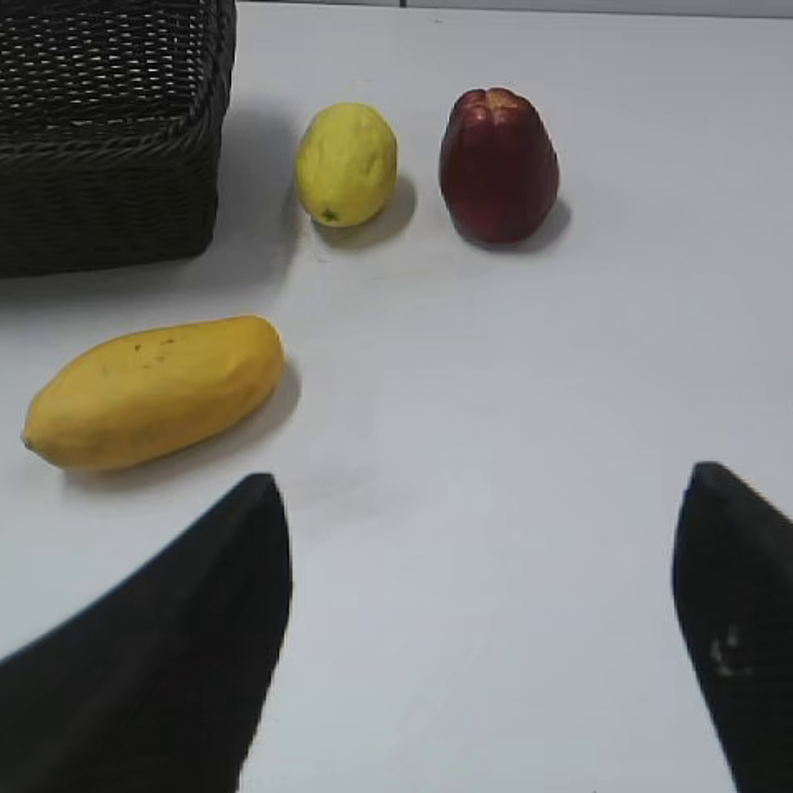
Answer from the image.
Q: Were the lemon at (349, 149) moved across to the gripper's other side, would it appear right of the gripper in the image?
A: Yes
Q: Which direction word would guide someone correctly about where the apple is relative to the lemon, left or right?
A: Right
